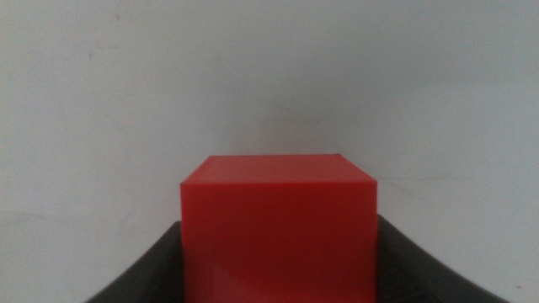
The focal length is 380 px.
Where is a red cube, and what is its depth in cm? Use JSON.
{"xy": [280, 224], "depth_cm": 9.6}
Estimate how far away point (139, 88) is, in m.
0.168
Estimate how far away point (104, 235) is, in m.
0.170
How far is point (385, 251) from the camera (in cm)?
9.7
